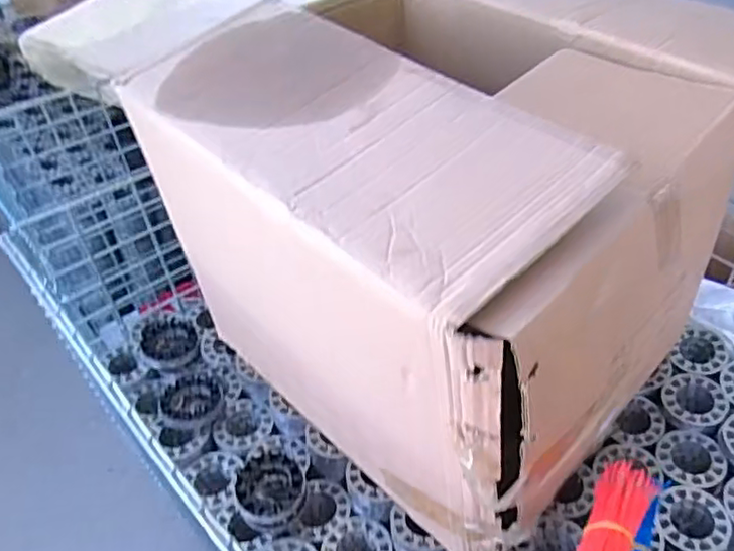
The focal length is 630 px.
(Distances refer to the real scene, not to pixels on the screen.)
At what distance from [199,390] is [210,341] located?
0.09 meters

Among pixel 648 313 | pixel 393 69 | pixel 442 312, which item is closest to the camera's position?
pixel 442 312

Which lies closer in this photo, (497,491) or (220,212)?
(497,491)

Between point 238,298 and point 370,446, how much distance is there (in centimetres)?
25.4

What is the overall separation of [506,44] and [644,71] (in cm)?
21.3

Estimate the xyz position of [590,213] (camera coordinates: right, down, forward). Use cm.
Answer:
(17.4, -4.8, 47.1)

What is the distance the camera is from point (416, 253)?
47.9 cm

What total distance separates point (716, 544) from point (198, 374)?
0.76 m

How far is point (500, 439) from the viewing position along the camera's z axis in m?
0.49

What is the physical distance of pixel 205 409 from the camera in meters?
0.96

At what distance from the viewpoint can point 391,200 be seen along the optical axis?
52.8 cm

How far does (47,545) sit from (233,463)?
87.2 centimetres

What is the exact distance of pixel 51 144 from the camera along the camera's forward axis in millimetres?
1377

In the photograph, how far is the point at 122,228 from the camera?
1.51 m

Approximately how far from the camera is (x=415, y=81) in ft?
2.09

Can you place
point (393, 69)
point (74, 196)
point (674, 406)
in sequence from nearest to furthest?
point (393, 69)
point (674, 406)
point (74, 196)

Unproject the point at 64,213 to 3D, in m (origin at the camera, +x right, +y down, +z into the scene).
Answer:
(-0.624, -0.126, 1.421)

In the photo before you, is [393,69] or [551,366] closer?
[551,366]

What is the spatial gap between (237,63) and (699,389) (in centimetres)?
72.9

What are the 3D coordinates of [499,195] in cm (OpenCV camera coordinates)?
(11.0, -6.5, 50.4)

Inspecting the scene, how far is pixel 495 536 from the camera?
0.62 meters

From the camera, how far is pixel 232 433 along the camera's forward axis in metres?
0.94
